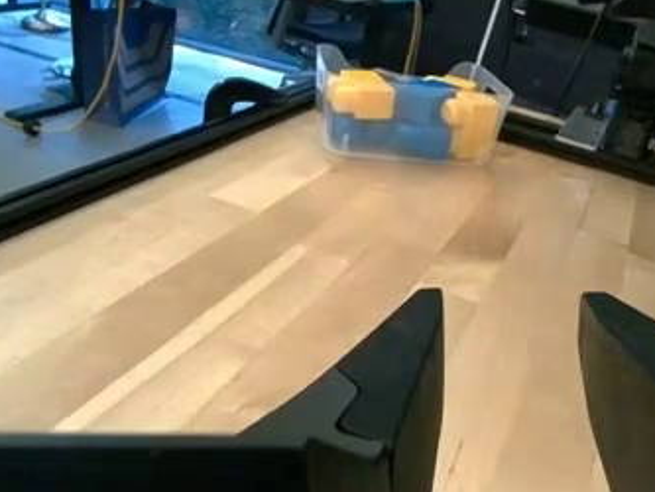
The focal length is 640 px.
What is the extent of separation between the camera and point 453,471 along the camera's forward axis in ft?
1.008

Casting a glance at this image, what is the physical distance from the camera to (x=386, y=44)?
2.390 meters

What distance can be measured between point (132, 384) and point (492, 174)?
0.434 m

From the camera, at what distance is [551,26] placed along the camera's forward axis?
1.082 metres

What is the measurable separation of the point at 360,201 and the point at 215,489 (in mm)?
527

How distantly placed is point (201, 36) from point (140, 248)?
343.4cm

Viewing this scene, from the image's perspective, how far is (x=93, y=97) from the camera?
116.72 inches

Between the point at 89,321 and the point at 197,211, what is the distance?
147 millimetres

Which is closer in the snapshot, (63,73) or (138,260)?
(138,260)

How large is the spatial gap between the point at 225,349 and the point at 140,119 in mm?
2831

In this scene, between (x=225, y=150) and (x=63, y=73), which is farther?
(x=63, y=73)

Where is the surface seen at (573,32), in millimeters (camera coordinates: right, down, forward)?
(432, -377, 1051)

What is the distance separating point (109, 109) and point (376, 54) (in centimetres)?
125.9

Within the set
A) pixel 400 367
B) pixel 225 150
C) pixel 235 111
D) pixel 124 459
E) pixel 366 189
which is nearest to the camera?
pixel 124 459

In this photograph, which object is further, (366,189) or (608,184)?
(608,184)

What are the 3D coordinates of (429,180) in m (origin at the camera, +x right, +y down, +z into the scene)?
(0.101, -0.065, 0.617)

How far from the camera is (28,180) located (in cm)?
236.1

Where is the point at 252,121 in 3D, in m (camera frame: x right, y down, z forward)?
(-0.074, -0.129, 0.673)

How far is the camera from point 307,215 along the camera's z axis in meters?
0.527

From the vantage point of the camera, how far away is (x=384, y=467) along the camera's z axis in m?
0.060

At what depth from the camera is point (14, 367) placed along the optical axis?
1.144ft

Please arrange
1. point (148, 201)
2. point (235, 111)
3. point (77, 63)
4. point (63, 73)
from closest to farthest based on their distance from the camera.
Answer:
1. point (148, 201)
2. point (235, 111)
3. point (77, 63)
4. point (63, 73)

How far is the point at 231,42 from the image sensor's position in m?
3.568
